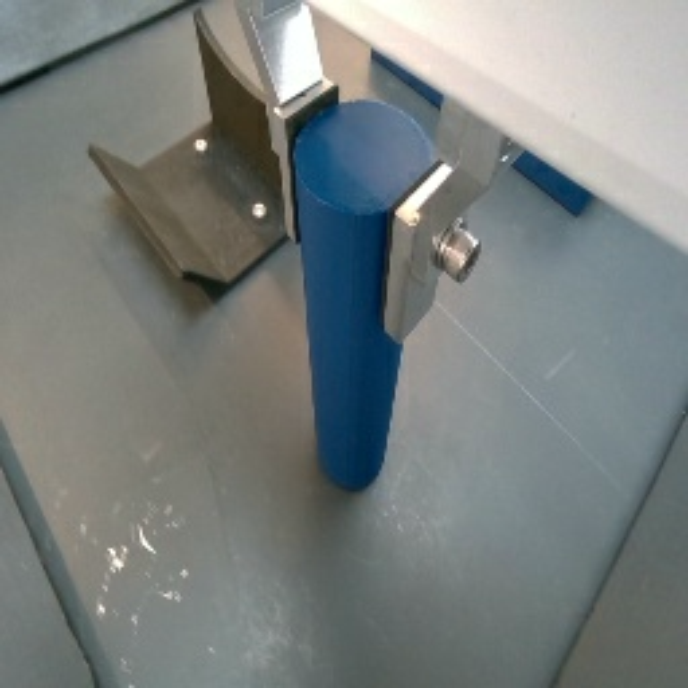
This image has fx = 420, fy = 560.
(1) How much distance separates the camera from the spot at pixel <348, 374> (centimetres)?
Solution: 16.1
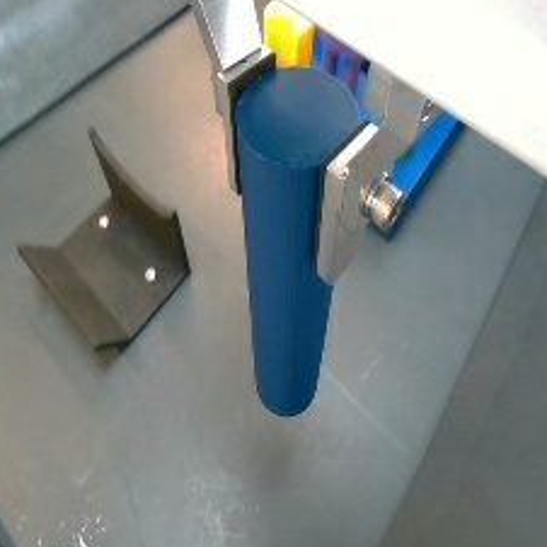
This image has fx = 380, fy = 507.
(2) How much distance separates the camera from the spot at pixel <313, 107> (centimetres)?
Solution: 12.1
